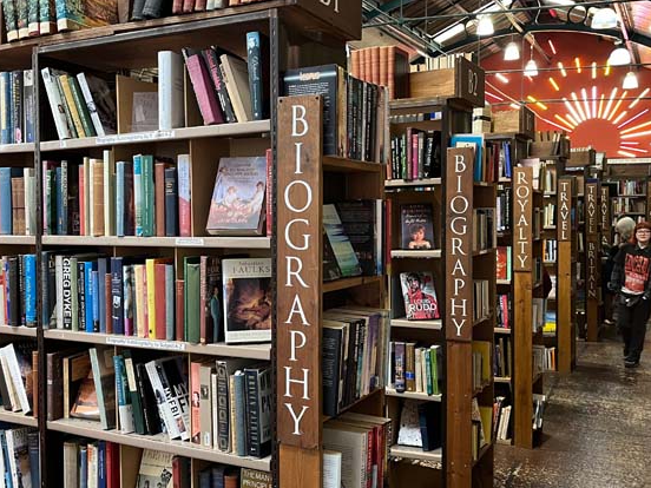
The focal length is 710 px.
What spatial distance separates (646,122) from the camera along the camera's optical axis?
66.8ft

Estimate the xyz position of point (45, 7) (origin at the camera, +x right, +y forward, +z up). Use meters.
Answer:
(-1.04, 2.57, 0.88)

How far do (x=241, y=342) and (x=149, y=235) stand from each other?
20.5 inches

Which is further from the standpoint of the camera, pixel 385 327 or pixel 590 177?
pixel 590 177

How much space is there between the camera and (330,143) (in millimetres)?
2234

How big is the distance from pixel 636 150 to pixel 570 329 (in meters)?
14.2

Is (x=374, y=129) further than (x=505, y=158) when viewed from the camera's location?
No

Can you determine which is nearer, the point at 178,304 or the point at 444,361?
the point at 178,304

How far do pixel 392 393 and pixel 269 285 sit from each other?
1889 millimetres

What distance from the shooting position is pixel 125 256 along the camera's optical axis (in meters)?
2.76

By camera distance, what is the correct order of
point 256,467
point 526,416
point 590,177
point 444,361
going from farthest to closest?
point 590,177 > point 526,416 > point 444,361 > point 256,467

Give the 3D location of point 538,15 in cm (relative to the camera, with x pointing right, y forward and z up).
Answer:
(580, 1958, 624)

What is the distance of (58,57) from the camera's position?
270 centimetres

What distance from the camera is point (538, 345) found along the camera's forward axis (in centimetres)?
588

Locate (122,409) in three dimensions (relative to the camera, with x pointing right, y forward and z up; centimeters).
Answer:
(-75, 256, -61)

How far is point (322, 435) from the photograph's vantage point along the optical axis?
232 centimetres

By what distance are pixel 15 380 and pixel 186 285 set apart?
3.22 ft

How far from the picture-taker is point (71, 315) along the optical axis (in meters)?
2.65

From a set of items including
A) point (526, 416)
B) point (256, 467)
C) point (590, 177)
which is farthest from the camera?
point (590, 177)

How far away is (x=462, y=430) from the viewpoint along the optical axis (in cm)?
386

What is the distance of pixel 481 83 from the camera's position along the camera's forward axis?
13.8 ft

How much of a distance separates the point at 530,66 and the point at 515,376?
40.1 ft

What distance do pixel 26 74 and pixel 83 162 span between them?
0.42 meters
